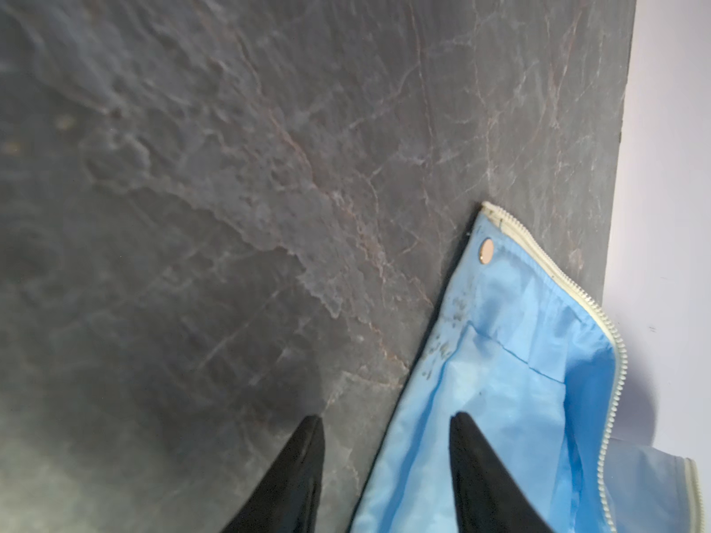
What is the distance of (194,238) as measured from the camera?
0.072 metres

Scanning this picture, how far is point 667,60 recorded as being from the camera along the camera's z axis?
0.214 meters

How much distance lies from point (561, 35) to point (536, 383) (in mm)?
184

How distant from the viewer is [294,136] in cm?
7.9

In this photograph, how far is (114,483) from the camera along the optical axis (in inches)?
2.98

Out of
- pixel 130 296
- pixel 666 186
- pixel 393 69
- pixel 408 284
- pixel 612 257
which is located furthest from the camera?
pixel 612 257

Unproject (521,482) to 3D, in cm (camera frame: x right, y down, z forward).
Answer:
(10.4, 12.5, 17.9)

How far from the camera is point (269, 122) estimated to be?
75mm

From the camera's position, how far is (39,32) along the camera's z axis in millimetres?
53

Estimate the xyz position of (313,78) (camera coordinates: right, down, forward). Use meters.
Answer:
(-0.011, -0.045, 0.078)

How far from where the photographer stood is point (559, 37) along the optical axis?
0.136 m

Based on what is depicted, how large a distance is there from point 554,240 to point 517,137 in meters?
0.084

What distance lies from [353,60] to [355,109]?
1.1cm

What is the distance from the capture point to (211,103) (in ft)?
0.223

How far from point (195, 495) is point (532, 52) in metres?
0.197

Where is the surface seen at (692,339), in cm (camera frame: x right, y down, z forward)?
(35.0, 7.1, 28.2)

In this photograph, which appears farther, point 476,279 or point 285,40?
point 476,279

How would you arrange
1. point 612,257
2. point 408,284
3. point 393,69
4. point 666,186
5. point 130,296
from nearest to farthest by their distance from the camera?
point 130,296
point 393,69
point 408,284
point 666,186
point 612,257

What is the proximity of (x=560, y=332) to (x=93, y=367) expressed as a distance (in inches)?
8.77

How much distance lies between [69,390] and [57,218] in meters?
0.033

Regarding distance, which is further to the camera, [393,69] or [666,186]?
[666,186]

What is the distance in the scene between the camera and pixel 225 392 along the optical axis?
8.6cm
